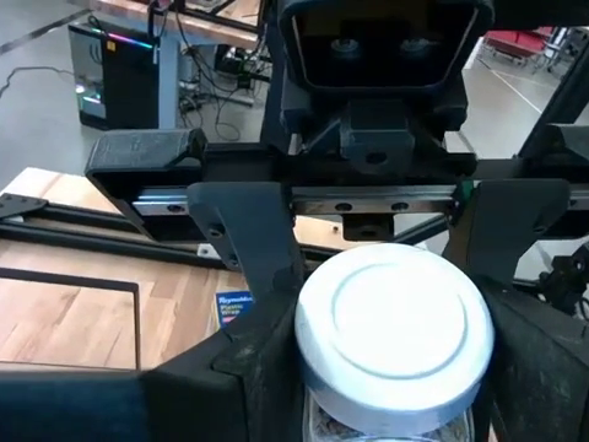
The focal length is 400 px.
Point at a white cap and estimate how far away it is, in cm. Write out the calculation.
Position in the image: (392, 322)
Opposite edges: (297, 340), (493, 340)
Size in the image = 493 - 297 = 196 px
Physical size ≈ 4.2 cm
Distance from the camera = focal length * physical size / size in the image = 400 * 4.2 / 196 = 8.6 cm
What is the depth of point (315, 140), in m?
0.132
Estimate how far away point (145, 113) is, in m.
2.201
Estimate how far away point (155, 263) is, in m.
0.610
